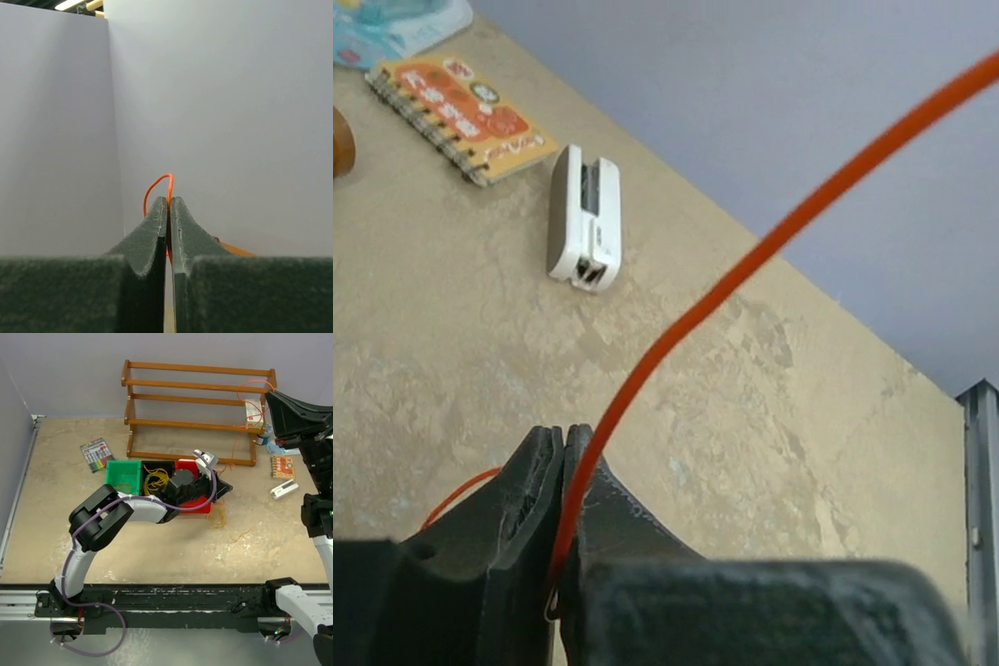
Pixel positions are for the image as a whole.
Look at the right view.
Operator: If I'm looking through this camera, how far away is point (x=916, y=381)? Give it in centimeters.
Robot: About 51.5 centimetres
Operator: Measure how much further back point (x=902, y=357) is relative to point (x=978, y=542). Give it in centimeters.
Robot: About 13.8 centimetres
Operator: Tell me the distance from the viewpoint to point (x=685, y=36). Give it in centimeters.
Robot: About 46.8 centimetres
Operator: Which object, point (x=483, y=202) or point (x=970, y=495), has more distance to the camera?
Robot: Point (x=970, y=495)
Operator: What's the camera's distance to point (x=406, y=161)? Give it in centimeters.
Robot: About 33.5 centimetres
